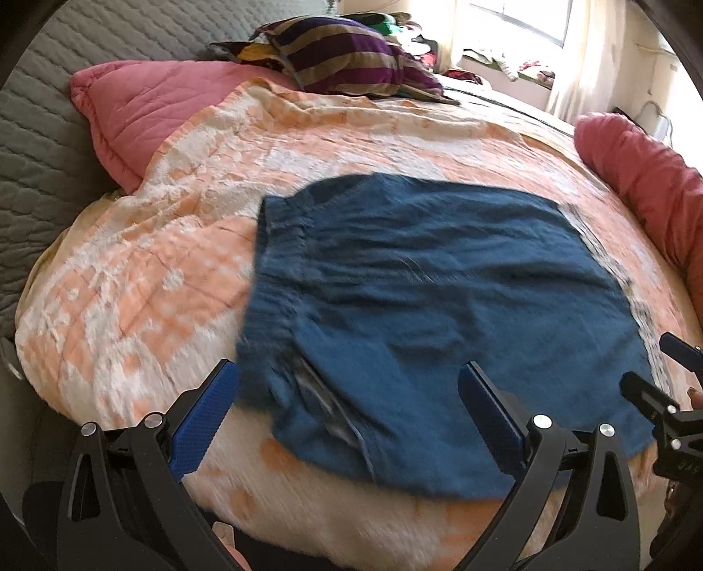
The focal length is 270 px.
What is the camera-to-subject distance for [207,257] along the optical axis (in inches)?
9.11

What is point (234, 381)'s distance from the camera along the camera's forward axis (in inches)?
4.08

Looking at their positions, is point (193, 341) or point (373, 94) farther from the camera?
point (373, 94)

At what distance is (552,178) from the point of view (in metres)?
0.423

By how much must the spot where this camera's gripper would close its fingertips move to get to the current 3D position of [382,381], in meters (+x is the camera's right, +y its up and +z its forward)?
(0.020, -0.020, 0.022)

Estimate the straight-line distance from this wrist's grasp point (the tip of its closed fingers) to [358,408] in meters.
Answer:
0.030

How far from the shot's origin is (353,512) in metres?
0.119

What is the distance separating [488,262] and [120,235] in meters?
0.425

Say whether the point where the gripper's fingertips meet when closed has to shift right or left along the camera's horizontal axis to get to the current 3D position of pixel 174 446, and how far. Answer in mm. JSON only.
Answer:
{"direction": "left", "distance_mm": 50}

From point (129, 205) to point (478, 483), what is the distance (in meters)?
0.469

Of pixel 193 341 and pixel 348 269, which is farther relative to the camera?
pixel 348 269

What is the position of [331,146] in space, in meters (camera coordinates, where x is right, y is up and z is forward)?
(-0.027, 0.234, 0.399)

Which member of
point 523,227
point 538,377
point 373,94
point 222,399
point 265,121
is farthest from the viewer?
point 373,94

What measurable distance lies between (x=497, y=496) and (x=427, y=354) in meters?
0.117

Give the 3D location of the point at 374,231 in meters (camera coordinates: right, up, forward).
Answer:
(0.023, 0.053, 0.243)

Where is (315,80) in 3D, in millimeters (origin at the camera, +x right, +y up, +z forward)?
(-76, 482, 482)

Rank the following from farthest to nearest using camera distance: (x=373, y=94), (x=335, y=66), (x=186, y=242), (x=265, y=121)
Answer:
(x=373, y=94) → (x=335, y=66) → (x=265, y=121) → (x=186, y=242)

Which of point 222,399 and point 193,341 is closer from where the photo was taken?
point 222,399

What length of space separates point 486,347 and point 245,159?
0.408m

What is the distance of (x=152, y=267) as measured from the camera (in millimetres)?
215

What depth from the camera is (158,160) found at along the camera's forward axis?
285mm

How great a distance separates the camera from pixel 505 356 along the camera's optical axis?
0.586ft

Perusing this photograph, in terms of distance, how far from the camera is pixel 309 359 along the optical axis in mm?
150

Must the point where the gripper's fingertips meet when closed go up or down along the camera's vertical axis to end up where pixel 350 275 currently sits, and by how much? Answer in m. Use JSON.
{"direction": "up", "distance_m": 0.046}

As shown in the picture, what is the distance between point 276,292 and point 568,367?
25.2cm

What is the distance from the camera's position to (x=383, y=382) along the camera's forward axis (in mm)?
153

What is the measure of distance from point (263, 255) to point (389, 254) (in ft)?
0.356
